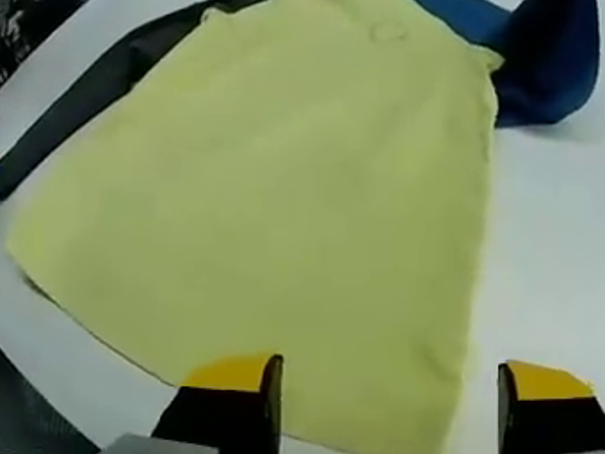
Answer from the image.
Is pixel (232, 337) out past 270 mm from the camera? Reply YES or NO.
NO
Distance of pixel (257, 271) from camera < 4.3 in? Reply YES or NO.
NO
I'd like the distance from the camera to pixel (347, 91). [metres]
0.254
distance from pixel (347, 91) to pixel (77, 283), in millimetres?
234
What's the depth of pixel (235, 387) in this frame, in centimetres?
9.4
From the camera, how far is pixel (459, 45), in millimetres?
250
